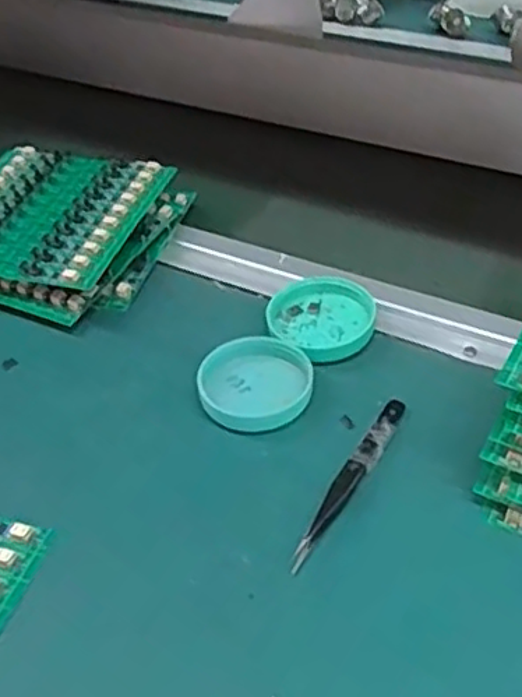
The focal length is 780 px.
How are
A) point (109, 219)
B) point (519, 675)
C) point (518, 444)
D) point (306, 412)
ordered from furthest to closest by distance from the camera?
point (109, 219)
point (306, 412)
point (518, 444)
point (519, 675)

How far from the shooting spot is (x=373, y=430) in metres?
0.422

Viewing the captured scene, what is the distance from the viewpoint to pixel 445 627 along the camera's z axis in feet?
1.130

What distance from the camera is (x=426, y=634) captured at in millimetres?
343

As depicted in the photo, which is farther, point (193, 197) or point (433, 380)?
point (193, 197)

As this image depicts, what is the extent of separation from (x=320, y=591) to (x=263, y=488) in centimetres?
6.5

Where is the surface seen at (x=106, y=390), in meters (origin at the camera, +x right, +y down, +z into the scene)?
(-0.091, 0.024, 0.478)

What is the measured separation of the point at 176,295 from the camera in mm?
529

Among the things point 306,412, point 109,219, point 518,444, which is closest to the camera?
point 518,444

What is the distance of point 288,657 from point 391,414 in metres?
0.145

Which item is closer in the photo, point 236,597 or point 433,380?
point 236,597

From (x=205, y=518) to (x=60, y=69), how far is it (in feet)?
1.690

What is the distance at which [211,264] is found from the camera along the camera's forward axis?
563mm

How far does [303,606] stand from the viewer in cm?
35.7

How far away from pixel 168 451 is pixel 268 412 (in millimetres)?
58

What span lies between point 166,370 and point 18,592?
5.92 inches

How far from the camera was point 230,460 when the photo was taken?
425 millimetres

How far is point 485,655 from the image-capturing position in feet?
1.097

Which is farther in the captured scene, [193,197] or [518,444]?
[193,197]

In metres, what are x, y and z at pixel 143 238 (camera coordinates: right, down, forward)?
(-0.082, -0.078, 0.555)

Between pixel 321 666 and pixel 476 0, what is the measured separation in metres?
0.886

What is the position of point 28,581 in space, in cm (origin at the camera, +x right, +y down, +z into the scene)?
(-10.6, 10.6, 37.8)

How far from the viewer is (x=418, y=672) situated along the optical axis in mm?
332
